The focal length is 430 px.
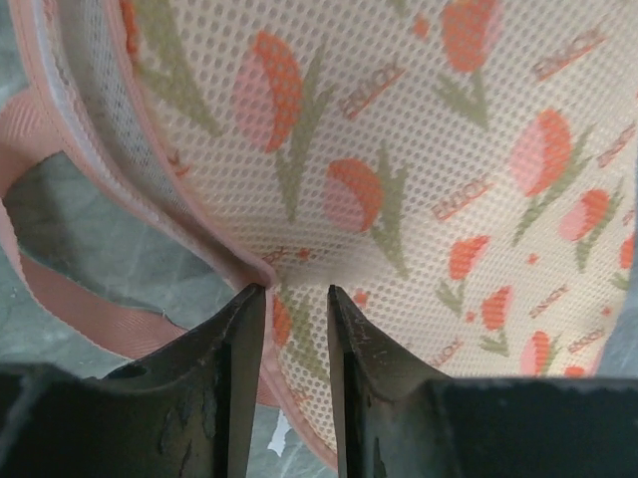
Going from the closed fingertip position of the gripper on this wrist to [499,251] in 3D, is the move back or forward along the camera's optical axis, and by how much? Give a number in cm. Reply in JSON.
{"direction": "forward", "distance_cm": 2.9}

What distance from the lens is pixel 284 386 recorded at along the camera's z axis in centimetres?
16.1

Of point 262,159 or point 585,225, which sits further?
point 585,225

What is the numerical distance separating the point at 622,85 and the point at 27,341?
231mm

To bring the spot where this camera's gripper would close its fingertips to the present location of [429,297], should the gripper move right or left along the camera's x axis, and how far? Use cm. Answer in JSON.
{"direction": "right", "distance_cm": 5.2}

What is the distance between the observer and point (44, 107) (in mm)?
107

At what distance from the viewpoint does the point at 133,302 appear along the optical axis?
6.01 inches

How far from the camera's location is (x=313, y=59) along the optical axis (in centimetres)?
12.0

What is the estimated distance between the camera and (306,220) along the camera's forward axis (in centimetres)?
14.0

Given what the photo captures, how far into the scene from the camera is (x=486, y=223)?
0.549ft

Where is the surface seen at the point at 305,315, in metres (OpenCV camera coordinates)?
(-0.005, 0.028, 0.156)

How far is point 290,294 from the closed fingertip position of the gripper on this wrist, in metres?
0.003

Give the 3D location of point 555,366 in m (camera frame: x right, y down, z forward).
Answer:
(0.123, 0.067, 0.223)

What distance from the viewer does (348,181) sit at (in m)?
0.14

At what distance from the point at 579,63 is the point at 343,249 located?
0.338 feet

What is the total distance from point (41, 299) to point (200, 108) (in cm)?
8.1

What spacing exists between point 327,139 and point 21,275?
0.10 meters

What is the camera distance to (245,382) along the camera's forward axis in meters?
0.11

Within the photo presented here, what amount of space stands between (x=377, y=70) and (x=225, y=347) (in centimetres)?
9.0

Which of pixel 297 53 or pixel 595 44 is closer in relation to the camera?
pixel 297 53

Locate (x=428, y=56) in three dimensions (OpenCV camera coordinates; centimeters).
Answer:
(3.3, -5.6, 13.1)

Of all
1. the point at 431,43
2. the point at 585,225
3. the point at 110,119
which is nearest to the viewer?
the point at 110,119

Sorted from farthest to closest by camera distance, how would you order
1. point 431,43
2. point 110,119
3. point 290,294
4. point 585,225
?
point 585,225 > point 290,294 > point 431,43 > point 110,119

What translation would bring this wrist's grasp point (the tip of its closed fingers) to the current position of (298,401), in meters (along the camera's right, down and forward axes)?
(0.000, 0.045, 0.017)

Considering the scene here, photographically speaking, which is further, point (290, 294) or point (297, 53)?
point (290, 294)

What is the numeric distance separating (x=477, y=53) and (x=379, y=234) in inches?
2.59

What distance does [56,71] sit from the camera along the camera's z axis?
0.10m
